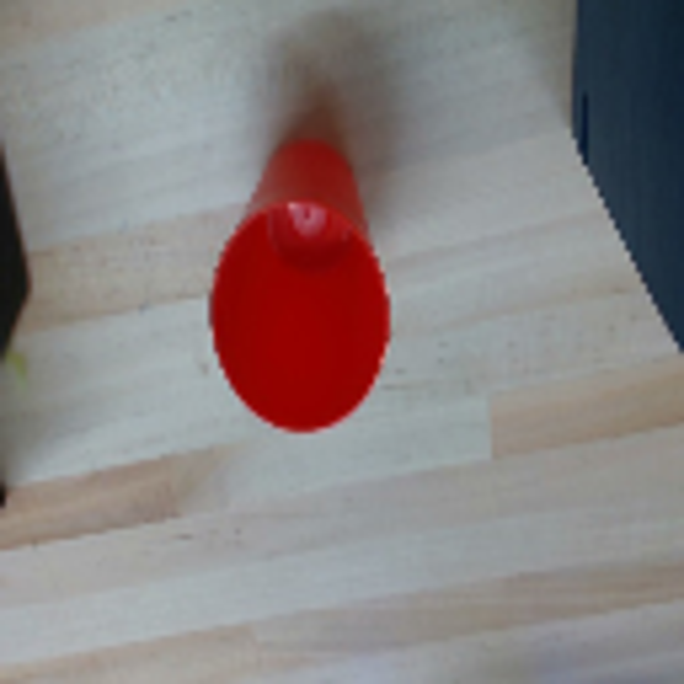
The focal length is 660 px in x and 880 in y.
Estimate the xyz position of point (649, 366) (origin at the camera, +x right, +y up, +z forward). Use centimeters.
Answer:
(16.8, -1.1, 36.6)

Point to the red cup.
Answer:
[301, 301]

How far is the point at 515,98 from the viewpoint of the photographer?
313mm

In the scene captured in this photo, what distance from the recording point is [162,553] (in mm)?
412

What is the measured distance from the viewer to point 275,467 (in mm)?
389

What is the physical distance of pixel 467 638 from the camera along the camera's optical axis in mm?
440

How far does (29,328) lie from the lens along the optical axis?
13.94 inches

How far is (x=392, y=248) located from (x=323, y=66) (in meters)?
0.08

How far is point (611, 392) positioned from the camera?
37.2 centimetres

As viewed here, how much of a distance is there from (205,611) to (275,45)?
271 millimetres

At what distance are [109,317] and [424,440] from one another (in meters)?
0.18

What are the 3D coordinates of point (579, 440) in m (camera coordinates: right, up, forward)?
(0.137, -0.044, 0.384)

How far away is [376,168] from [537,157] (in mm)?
78

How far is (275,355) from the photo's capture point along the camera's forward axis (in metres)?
0.29

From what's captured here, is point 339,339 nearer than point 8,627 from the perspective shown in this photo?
Yes

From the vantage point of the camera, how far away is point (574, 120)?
0.31 metres

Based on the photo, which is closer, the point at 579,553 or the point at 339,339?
the point at 339,339
